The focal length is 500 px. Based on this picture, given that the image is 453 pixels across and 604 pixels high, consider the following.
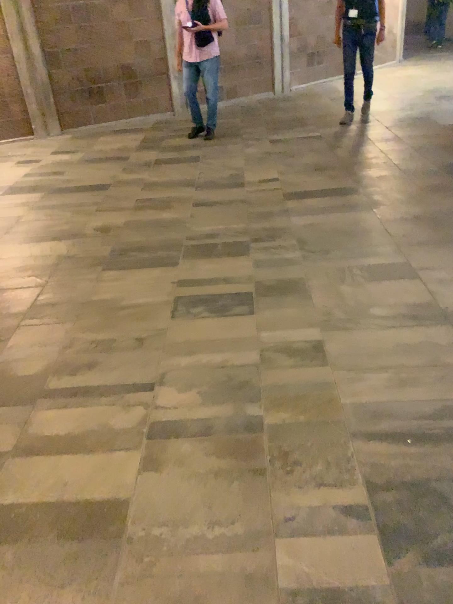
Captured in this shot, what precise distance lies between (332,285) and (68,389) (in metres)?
1.48

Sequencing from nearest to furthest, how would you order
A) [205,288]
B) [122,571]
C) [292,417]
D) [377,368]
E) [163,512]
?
[122,571], [163,512], [292,417], [377,368], [205,288]

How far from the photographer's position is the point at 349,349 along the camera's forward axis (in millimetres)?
2270

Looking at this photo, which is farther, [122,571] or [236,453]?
[236,453]

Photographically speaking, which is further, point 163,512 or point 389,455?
point 389,455

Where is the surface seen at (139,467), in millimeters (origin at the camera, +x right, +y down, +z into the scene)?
(-305, 607, 1779)

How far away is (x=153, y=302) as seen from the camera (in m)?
2.80

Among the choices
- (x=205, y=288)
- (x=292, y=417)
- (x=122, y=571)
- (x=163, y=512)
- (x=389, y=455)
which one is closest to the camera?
(x=122, y=571)

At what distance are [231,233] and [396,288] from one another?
1.28 m

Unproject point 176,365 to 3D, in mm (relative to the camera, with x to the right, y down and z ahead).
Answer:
(-220, 318, 2279)

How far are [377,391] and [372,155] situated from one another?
137 inches

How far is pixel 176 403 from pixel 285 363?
0.51 meters

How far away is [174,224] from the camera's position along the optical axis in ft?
12.4

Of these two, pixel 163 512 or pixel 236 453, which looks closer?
pixel 163 512

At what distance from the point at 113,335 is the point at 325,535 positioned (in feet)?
4.75

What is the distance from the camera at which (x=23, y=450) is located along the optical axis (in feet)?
6.23

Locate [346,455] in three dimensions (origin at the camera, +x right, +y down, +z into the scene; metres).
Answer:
(0.42, 0.56, 1.75)

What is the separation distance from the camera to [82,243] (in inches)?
142

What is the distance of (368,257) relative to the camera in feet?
10.0

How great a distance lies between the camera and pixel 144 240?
11.7 ft

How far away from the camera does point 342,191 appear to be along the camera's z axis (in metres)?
4.12

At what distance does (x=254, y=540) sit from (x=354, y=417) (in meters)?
0.63

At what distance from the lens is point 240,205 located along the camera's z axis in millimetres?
4027
